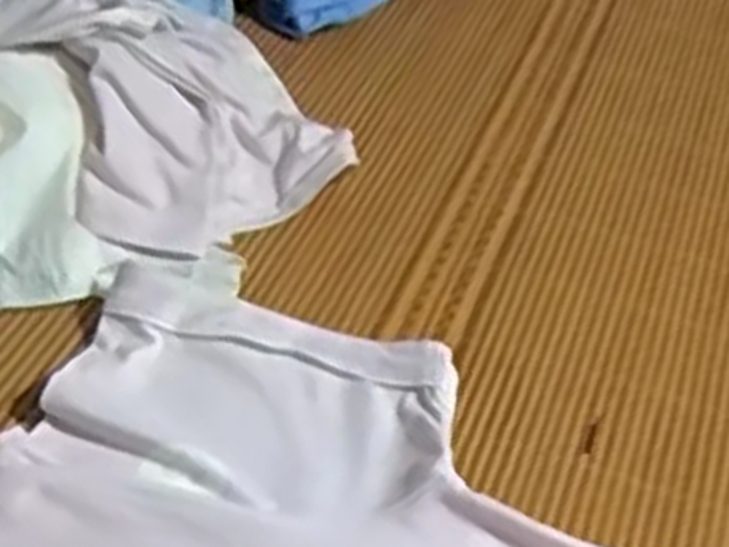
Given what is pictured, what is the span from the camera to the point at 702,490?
2.048 feet

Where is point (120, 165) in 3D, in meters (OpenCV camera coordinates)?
(-0.138, -0.060, 0.724)

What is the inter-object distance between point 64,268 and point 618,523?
31.7 cm

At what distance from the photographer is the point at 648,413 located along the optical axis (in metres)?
0.661

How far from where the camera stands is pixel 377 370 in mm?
646

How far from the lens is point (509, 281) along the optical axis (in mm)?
736

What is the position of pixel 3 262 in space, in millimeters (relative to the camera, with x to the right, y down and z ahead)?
(-193, -5, 679)

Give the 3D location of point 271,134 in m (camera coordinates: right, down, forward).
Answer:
(-0.057, -0.084, 0.797)

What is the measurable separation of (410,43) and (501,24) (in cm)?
7.7

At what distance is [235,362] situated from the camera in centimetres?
65.0

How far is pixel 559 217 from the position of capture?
793 mm

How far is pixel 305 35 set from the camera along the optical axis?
0.937m

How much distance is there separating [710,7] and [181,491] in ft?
2.151

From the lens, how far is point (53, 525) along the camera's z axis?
55.5cm

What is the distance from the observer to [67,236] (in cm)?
68.6

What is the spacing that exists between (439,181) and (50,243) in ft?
0.832
